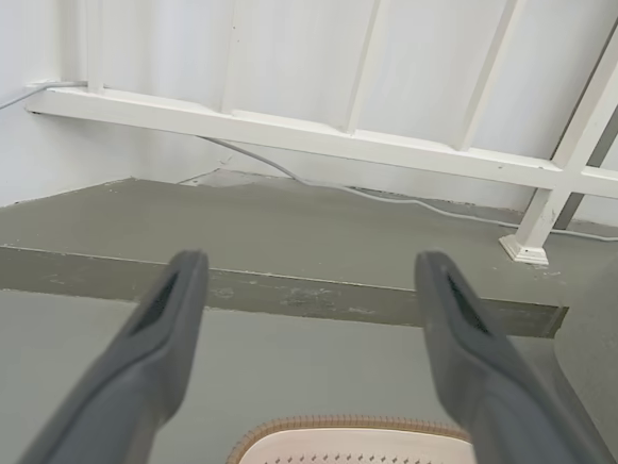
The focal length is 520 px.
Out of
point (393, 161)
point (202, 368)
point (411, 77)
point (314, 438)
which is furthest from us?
point (411, 77)

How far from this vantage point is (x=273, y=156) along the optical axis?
1051mm

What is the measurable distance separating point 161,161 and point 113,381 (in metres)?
0.945

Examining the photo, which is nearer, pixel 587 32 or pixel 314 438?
pixel 314 438

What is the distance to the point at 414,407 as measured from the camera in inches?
27.98

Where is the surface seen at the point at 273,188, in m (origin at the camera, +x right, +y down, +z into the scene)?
(-0.070, -0.085, 1.025)

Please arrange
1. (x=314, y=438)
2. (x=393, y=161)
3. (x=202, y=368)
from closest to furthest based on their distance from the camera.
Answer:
(x=314, y=438) → (x=202, y=368) → (x=393, y=161)

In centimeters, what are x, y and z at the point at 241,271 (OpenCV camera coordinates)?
(-10.1, 5.9, 77.2)

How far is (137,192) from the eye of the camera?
2.972ft

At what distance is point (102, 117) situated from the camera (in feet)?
2.462

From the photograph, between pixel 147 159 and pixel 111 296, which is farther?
pixel 147 159

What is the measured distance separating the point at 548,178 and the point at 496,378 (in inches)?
36.15

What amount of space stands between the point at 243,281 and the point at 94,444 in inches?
28.03

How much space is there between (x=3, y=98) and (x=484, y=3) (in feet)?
2.740

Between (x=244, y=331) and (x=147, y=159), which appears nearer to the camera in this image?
(x=244, y=331)

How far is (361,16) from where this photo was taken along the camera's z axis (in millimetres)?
963

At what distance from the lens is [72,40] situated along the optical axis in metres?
0.721

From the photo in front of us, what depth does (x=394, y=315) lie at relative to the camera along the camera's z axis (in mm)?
838

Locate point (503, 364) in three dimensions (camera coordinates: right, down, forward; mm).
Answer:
(27, 19, 74)

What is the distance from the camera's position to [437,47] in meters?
1.012

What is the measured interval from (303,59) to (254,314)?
0.505 meters

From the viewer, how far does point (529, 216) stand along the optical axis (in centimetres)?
96.9

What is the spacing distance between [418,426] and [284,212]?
518mm
